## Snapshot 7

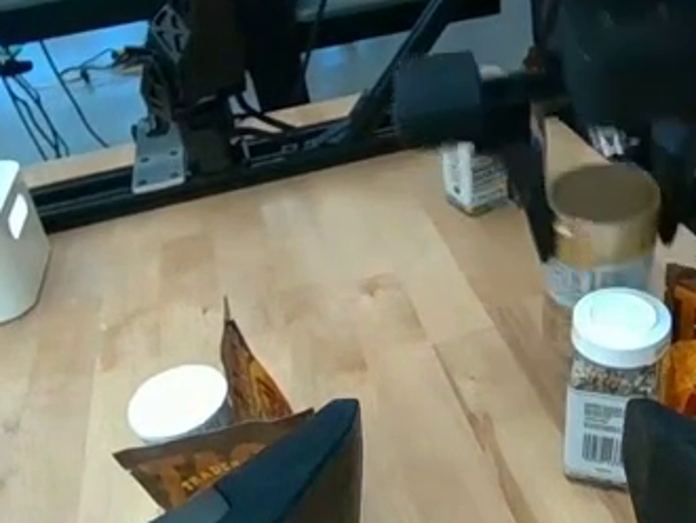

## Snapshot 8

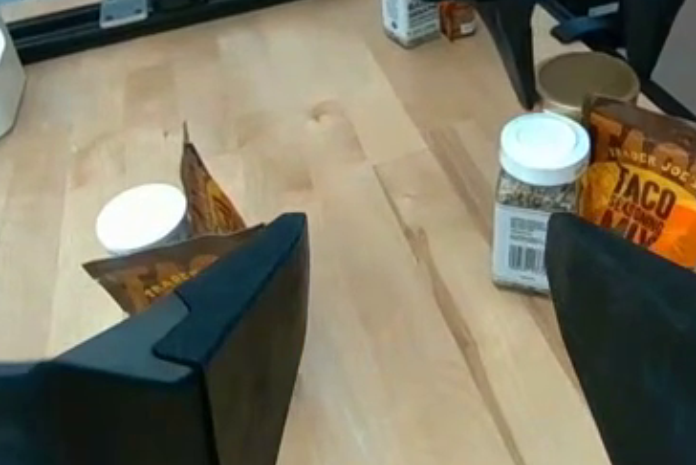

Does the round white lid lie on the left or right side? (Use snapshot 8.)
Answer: Right.
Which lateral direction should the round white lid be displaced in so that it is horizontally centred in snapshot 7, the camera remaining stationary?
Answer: Left.
